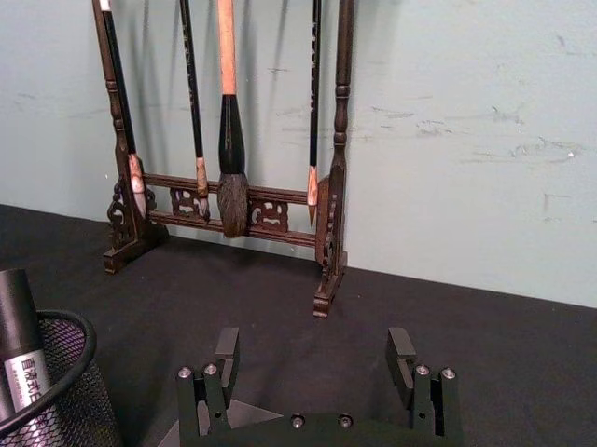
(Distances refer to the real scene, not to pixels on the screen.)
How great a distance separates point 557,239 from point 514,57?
0.565 feet

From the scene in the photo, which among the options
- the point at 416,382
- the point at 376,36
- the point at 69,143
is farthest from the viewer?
the point at 69,143

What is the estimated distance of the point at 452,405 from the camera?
0.125 meters

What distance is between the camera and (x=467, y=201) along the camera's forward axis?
1.180 feet

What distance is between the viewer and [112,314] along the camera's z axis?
353 mm

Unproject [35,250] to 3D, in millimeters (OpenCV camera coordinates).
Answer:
(-342, 35, 477)

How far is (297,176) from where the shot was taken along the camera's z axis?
0.417m

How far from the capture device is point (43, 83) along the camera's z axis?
50.4cm

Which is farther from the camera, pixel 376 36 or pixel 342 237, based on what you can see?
pixel 342 237

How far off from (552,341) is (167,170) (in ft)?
1.493

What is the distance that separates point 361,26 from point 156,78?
9.73 inches

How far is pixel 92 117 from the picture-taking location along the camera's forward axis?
0.496 metres

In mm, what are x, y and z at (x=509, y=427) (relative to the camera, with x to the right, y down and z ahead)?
(141, 135, 239)

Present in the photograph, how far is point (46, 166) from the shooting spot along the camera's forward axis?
566 millimetres

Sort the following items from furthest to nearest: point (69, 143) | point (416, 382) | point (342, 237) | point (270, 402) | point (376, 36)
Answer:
1. point (69, 143)
2. point (342, 237)
3. point (376, 36)
4. point (270, 402)
5. point (416, 382)

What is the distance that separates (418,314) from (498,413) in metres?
0.111

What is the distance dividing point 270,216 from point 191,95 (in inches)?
5.52

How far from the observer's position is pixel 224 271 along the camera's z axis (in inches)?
16.76

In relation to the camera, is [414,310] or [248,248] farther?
[248,248]

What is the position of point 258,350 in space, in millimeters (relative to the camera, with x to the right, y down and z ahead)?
(-31, 107, 308)

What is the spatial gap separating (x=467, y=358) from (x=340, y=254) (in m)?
0.149

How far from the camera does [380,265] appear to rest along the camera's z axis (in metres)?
0.420

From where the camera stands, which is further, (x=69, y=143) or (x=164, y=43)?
(x=69, y=143)
